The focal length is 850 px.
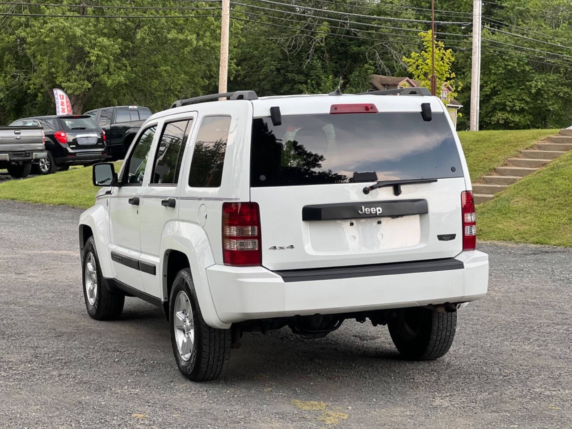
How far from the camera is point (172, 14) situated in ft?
163

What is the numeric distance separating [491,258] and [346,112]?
717 centimetres

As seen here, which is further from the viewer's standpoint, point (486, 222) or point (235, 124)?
point (486, 222)

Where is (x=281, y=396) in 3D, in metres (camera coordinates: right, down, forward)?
(-0.03, 1.18, 5.52)

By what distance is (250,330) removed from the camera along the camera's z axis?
564cm

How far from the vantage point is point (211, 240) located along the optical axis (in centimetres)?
546

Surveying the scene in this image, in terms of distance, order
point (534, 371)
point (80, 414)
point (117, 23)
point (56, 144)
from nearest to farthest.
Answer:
point (80, 414) → point (534, 371) → point (56, 144) → point (117, 23)

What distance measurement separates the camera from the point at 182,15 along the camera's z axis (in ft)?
163

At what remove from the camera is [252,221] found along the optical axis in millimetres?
5285

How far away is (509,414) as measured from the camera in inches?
199

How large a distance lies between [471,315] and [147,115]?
74.8ft

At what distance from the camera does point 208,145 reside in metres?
5.83

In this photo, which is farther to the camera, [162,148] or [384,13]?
[384,13]

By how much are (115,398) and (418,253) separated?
218cm

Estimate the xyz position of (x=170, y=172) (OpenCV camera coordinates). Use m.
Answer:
(-0.86, -0.31, 6.36)

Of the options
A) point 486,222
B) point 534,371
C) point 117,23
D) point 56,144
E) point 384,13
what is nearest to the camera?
point 534,371

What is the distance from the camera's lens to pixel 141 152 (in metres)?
7.20

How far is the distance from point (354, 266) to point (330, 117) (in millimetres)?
989

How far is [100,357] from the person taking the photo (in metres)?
6.61

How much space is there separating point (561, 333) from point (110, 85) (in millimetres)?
43625

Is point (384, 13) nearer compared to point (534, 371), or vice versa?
point (534, 371)

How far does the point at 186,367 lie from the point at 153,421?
0.95 m

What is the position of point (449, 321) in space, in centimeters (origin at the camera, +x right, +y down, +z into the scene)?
(120, 79, 626)
